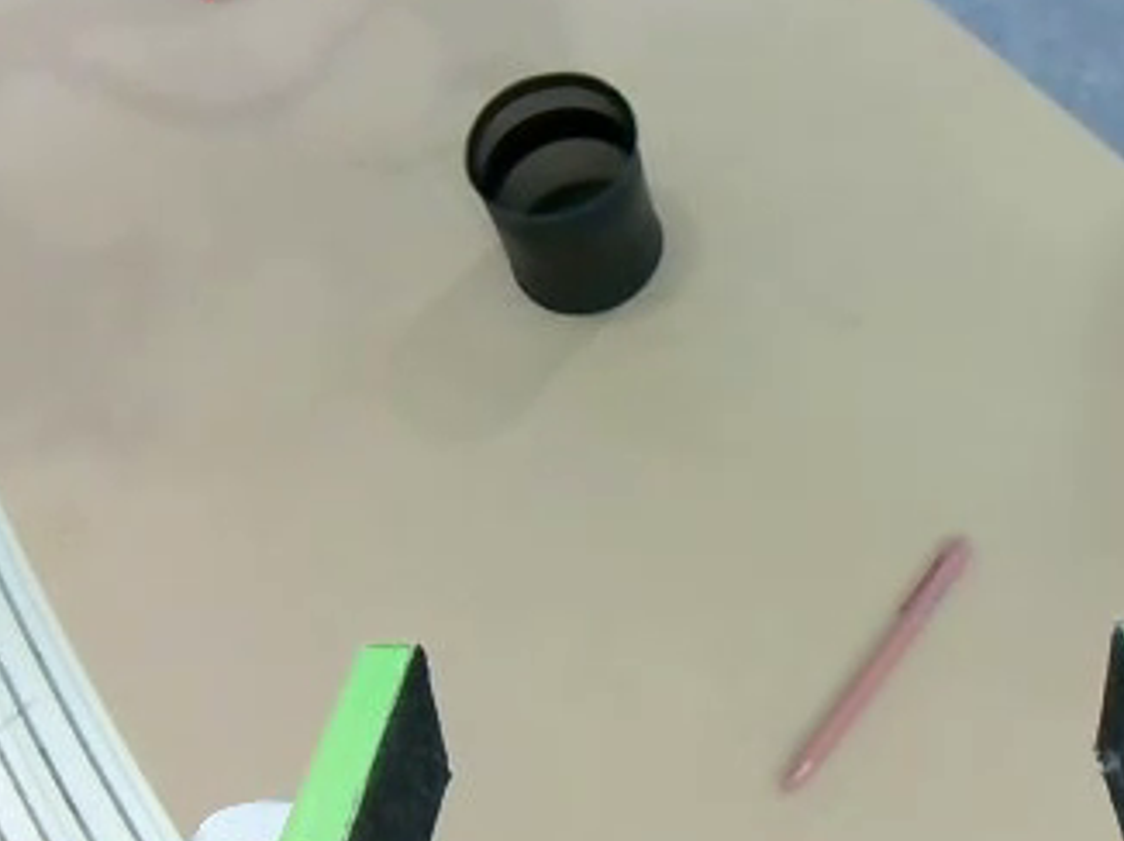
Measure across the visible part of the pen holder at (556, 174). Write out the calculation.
Actual size: about 12.0 cm
Opposite edges: (529, 79), (605, 308)
Apparent size = sqrt((605 - 529)^2 + (308 - 79)^2) = 241 px
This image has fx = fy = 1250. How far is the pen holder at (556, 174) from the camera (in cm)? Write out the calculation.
Distance = focal length * actual size / apparent size = 1250 * 12.0 / 241 = 62.2 cm
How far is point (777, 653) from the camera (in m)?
0.556
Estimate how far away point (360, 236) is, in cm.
66.9
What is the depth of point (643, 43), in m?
0.718
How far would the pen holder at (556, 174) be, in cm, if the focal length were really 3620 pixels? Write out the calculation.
Distance = focal length * actual size / apparent size = 3620 * 12.0 / 241 = 180.2 cm
